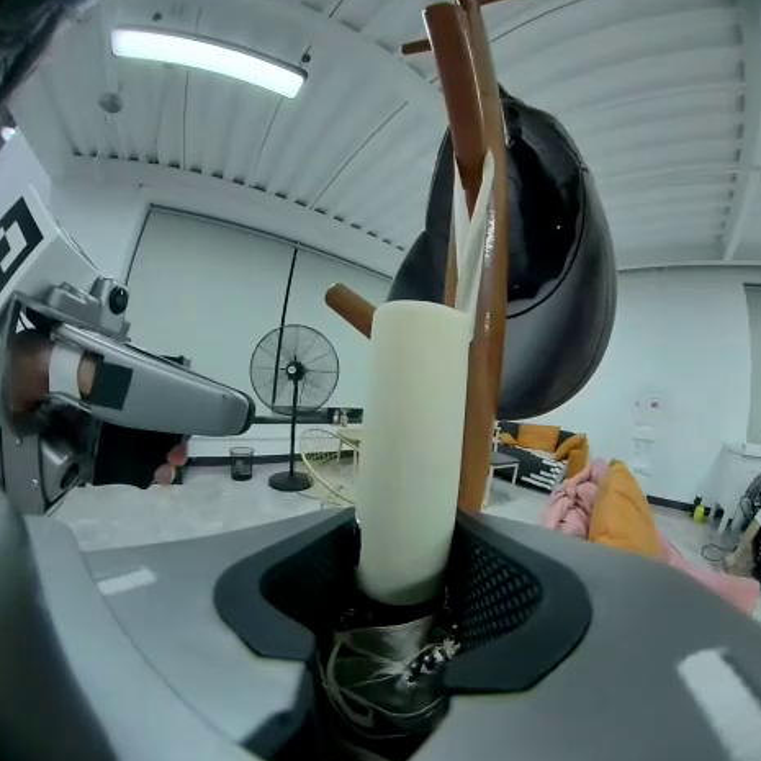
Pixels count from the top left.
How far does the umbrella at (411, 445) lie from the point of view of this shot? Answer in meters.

0.081 m, roughly.

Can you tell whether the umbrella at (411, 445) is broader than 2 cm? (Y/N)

Y.

